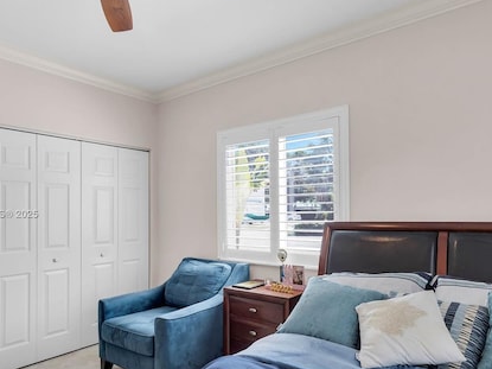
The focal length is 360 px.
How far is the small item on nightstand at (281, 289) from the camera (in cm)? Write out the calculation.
Edges: (266, 286), (294, 290)
True size ≈ 21.9 cm
Size in pixels = √((294 − 266)² + (290 − 286)²) = 28 px
Distance = focal length × true size / size in pixels = 360 × 21.9 / 28 = 281.6 cm
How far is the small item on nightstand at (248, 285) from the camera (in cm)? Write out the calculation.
Edges: (232, 287), (264, 281)
True size ≈ 27.3 cm
Size in pixels = √((264 − 232)² + (287 − 281)²) = 33 px
Distance = focal length × true size / size in pixels = 360 × 27.3 / 33 = 297.8 cm
